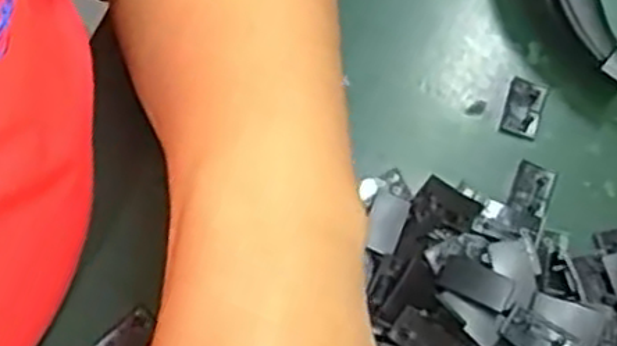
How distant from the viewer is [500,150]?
38.4 cm

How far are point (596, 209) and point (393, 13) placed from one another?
4.71 inches

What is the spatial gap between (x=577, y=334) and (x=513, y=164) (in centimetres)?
7.4

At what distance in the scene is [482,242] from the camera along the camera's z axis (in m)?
0.36

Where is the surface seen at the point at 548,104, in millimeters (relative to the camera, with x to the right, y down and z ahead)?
(103, -31, 391)

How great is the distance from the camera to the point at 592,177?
1.265 ft

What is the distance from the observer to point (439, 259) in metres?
0.35

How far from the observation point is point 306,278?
212mm

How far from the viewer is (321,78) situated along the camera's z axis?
259mm

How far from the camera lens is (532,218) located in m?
0.37

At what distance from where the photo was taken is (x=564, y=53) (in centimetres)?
40.0

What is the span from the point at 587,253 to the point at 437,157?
69mm

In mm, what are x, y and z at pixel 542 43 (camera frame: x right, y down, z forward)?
(104, -59, 400)

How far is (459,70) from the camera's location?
1.288 feet

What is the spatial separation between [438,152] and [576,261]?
0.07 meters

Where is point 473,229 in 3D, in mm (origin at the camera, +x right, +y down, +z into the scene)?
(65, 22, 362)

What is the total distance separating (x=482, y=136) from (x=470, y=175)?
20 millimetres

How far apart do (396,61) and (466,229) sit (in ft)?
0.27
